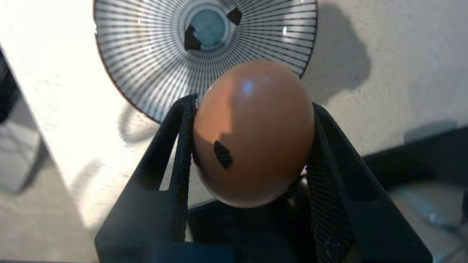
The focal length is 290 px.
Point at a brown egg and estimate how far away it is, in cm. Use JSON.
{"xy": [254, 116], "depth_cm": 8.5}
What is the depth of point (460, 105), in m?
0.35
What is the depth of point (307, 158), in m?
0.10
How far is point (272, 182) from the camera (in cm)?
9.1
